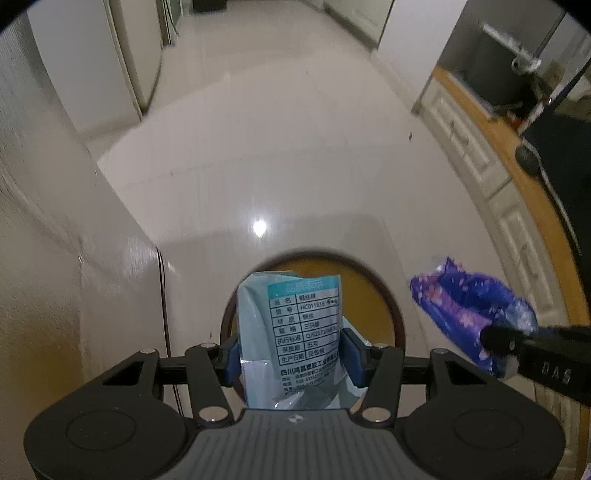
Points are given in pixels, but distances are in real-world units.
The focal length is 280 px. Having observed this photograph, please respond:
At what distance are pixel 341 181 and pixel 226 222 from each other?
341mm

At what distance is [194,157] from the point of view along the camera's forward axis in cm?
73.3

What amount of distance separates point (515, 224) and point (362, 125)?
2.007 feet

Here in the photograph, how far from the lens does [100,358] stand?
0.793ft

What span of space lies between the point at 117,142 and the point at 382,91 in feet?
3.50

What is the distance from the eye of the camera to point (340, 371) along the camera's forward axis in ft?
0.42

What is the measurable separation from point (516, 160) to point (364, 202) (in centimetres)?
50.5

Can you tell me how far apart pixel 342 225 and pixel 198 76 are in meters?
0.89

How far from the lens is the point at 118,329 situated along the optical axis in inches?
12.17

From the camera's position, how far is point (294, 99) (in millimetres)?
874

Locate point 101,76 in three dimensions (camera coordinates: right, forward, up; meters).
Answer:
(-0.603, 0.534, 0.601)

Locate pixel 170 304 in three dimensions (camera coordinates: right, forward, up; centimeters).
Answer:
(-28.7, 58.7, -7.9)

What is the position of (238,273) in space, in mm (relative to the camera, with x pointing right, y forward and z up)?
(-130, 631, -7)

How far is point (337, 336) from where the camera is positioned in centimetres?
12.7

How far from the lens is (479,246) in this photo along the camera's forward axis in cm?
74.4

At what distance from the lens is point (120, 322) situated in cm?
32.4

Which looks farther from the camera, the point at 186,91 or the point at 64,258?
the point at 186,91

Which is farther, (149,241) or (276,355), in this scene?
(149,241)

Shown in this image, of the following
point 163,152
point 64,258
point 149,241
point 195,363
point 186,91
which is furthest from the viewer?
point 186,91

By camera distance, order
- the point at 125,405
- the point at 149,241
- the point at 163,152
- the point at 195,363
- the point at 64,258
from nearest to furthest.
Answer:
1. the point at 125,405
2. the point at 195,363
3. the point at 64,258
4. the point at 149,241
5. the point at 163,152

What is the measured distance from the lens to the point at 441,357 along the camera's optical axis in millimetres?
88

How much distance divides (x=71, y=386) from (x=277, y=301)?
22.2 cm
